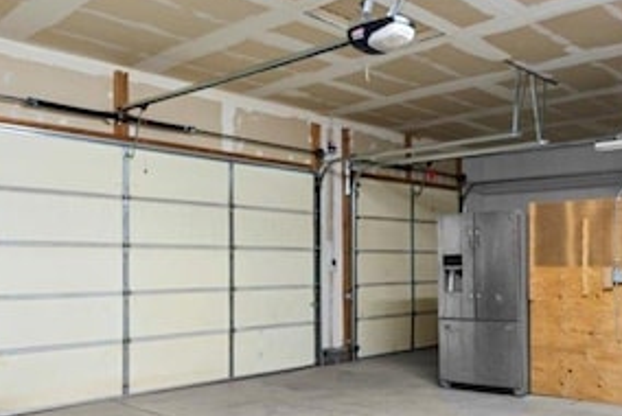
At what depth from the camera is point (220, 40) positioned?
5.76 metres

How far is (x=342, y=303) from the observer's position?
851 cm

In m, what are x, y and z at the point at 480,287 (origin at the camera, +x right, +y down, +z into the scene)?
(1.78, 0.84, 6.19)

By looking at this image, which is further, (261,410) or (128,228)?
(128,228)

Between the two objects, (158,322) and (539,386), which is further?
(158,322)

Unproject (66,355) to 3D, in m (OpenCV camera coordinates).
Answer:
(-2.27, 1.44, 6.22)

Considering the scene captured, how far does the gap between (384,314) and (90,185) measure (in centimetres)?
450

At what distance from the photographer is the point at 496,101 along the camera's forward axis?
7.50m

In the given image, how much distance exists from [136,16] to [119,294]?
9.07ft

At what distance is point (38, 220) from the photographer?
6182mm

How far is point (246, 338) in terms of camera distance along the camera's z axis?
24.7 feet

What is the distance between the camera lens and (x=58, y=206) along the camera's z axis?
6299mm

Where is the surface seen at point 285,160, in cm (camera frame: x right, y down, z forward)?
(-26, -57, 807)

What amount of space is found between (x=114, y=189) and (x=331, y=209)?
295 centimetres

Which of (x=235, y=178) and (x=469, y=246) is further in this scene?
(x=235, y=178)

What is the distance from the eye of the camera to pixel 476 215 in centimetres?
627

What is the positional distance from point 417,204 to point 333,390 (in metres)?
4.18

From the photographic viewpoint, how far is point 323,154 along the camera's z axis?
8445 millimetres

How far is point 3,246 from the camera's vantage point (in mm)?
5982

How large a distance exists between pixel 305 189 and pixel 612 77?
3961 millimetres

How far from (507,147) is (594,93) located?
1260 mm
